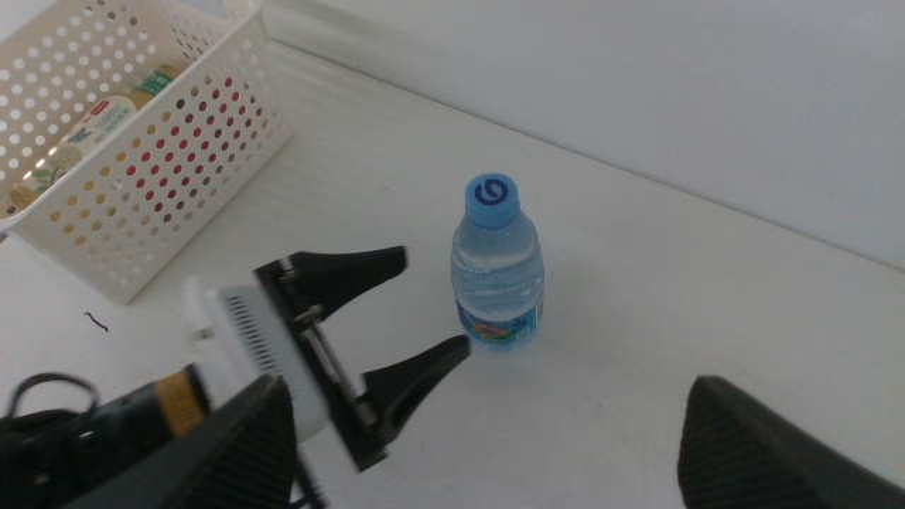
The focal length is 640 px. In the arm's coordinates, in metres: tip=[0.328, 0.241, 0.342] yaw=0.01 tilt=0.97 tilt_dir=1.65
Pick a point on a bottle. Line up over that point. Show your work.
Bottle: at (497, 269)
Spot straight below the gripper: below the image
Error right in the image: about -0.001 m
Error up in the image: about 0.180 m
Image right, in the arm's axes = (cos(yaw), sin(yaw)) = (cos(0.01), sin(0.01)) = (1.000, 0.010)
Image up, in the arm's axes = (-sin(yaw), cos(yaw)) = (-0.010, 1.000)
Move = error right * image right + error up * image up = -0.001 * (1.000, 0.010) + 0.180 * (-0.010, 1.000) = (-0.003, 0.180) m
Target = tip + move = (0.328, 0.241) + (-0.003, 0.180) = (0.325, 0.421) m
Distance to move = sqrt((-0.003)^2 + 0.180^2) = 0.180 m
Lined up before the move (within 0.02 m)? 0.180 >= 0.02, so no
